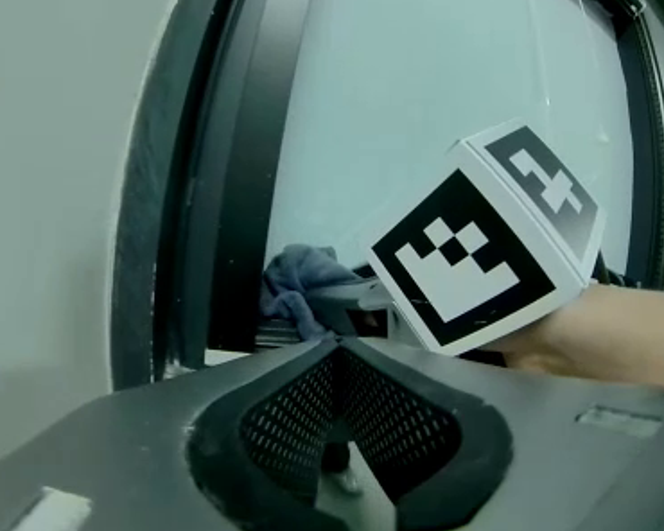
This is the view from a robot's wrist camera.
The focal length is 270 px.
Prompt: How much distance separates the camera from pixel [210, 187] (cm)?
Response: About 16.2 cm.

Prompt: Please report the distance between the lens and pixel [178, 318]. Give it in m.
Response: Maybe 0.188 m.

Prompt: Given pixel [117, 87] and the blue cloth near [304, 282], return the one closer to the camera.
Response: That's pixel [117, 87].

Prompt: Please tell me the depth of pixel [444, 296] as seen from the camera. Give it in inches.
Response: About 3.8 in.

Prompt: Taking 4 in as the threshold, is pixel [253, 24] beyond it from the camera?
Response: yes

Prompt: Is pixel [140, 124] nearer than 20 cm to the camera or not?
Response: yes

